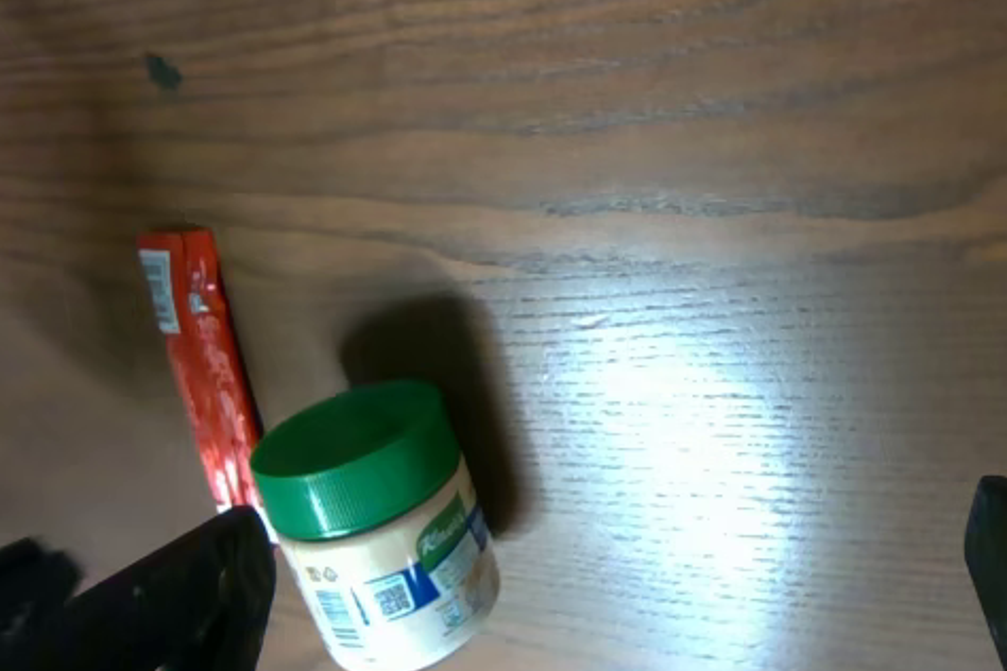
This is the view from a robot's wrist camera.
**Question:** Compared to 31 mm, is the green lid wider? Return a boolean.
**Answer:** True

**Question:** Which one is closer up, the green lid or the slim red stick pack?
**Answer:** green lid

